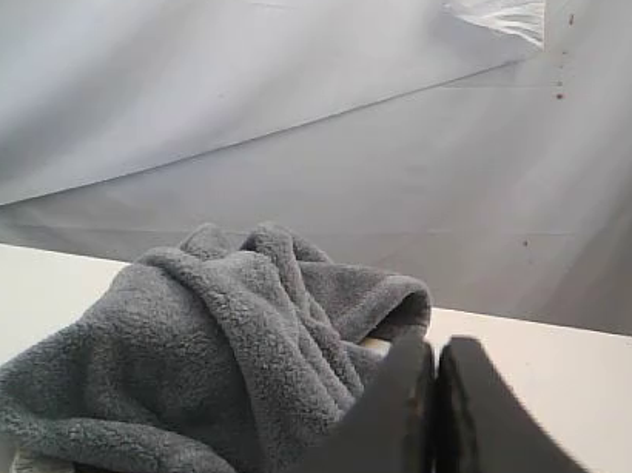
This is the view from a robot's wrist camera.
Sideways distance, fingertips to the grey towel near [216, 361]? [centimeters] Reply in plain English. 11.8 centimeters to the left or so.
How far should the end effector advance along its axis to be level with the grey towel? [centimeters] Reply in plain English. Something like 28.1 centimeters.
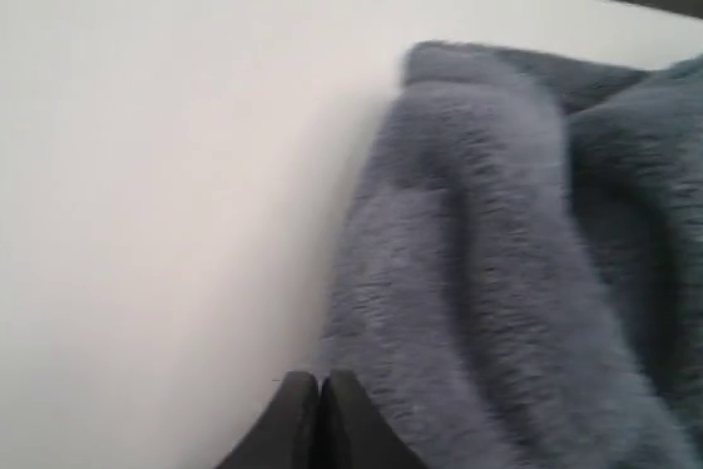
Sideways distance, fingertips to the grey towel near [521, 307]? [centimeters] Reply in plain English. 5.1 centimeters to the right or so.
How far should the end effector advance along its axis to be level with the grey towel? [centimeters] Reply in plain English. Something like 3.8 centimeters.
